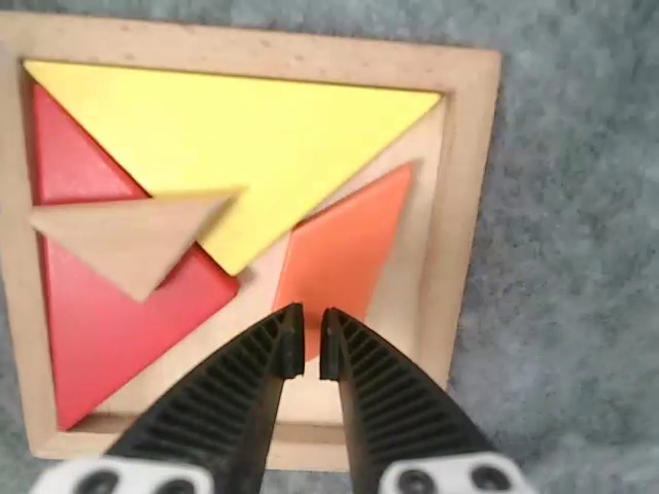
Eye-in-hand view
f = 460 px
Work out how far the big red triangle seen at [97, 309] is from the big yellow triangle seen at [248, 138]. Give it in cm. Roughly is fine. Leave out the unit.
6
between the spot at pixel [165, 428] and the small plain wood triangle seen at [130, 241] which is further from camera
small plain wood triangle seen at [130, 241]
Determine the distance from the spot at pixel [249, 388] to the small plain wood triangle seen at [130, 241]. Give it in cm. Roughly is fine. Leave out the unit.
5
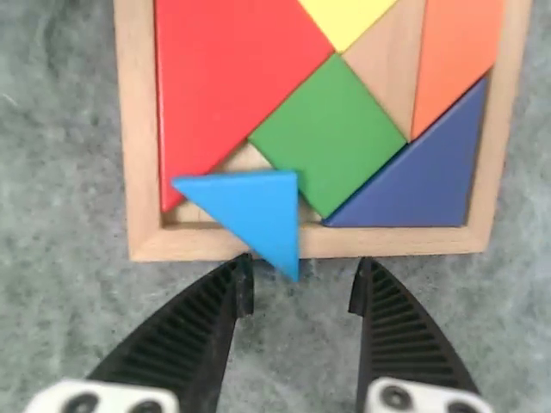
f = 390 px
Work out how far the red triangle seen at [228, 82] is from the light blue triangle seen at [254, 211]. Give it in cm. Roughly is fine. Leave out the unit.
4
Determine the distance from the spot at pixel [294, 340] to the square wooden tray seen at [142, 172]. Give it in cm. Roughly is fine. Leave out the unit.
8
